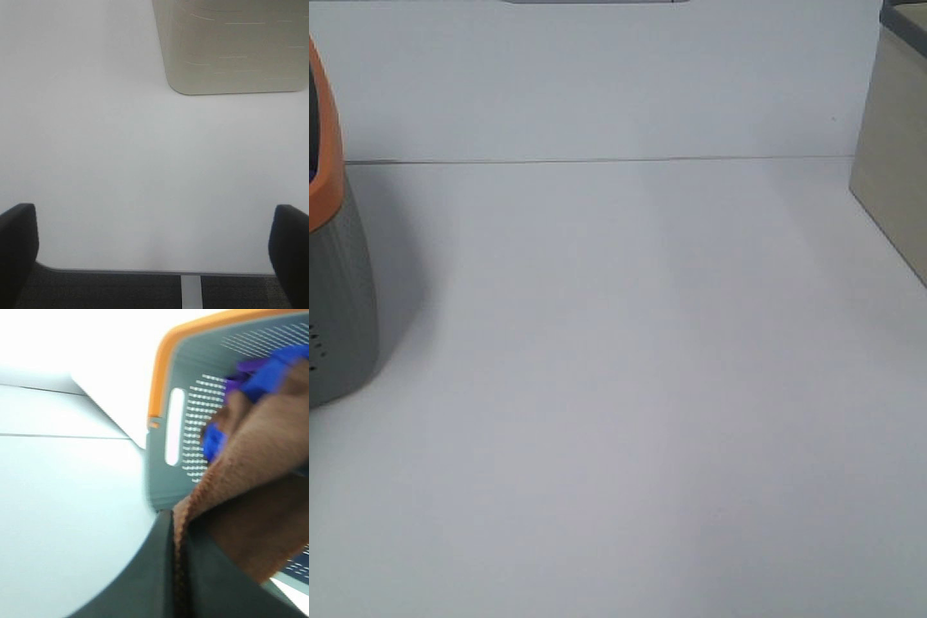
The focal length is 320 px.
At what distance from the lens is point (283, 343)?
389 millimetres

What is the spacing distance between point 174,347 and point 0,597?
370mm

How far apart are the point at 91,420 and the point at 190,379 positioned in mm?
430

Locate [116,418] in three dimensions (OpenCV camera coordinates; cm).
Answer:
(-10.2, -11.9, 84.7)

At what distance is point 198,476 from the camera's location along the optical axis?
1.687ft

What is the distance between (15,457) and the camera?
594 mm

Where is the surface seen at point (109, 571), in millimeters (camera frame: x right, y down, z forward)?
(-64, 154, 467)

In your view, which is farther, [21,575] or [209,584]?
[21,575]

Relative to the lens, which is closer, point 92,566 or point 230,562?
point 230,562

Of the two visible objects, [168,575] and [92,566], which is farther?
[92,566]

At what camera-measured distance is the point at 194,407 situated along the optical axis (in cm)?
48.4

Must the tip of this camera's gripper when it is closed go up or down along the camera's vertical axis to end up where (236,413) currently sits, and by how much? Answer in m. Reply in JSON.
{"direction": "up", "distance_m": 0.096}

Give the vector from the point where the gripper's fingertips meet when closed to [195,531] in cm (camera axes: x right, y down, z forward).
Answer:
(0.5, -0.6, -2.4)

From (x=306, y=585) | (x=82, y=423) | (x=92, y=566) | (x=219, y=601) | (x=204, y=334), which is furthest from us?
(x=82, y=423)

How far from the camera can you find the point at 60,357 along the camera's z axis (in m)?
0.859

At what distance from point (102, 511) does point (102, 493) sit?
1.85 inches

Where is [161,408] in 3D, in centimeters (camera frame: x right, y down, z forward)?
(0.9, -7.6, 44.3)

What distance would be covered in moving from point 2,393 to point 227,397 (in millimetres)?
570

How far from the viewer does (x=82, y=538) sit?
1.638 feet

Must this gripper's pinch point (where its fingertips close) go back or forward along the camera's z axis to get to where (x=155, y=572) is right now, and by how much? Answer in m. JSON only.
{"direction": "back", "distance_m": 0.044}

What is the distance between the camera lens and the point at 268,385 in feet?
1.426

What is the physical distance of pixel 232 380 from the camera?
0.489 m

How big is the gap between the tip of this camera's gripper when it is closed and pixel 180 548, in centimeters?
2.5

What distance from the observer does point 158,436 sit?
45.4 centimetres

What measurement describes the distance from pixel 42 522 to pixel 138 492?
0.661 feet

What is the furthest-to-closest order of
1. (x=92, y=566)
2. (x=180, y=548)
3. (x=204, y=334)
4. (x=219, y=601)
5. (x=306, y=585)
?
(x=92, y=566)
(x=204, y=334)
(x=306, y=585)
(x=180, y=548)
(x=219, y=601)

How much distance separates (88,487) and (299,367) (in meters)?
0.404
